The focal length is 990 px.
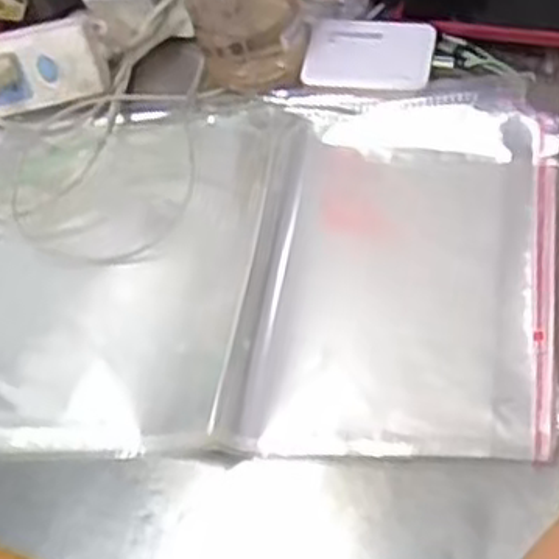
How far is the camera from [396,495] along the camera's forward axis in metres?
0.54

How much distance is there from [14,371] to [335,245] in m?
0.21

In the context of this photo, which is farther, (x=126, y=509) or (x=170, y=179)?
(x=170, y=179)

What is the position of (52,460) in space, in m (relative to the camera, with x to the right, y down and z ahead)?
(-0.130, 0.104, 0.596)

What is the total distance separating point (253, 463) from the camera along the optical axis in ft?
1.88

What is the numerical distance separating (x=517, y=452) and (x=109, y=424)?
0.771ft

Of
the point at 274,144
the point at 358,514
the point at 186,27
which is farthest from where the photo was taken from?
the point at 186,27

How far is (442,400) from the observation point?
0.56m

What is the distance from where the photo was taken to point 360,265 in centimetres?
62.5

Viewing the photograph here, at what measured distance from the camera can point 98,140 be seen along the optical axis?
708 mm

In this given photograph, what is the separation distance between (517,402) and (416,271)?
0.363 ft

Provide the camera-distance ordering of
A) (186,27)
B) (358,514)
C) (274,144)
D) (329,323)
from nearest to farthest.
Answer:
(358,514)
(329,323)
(274,144)
(186,27)

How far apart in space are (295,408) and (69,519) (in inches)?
5.46

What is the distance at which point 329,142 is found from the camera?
68.5 centimetres

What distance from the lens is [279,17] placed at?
2.467ft

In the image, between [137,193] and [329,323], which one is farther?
[137,193]

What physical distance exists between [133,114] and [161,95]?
25 millimetres

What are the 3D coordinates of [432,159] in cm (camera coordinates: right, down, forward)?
(10.3, -8.1, 66.2)

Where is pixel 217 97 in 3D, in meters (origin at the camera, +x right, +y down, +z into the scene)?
(-0.045, -0.136, 0.749)

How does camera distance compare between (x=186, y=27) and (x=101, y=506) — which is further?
(x=186, y=27)

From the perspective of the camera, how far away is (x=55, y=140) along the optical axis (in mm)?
733

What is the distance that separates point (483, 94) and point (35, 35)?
0.32m

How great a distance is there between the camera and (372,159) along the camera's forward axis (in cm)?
66.1
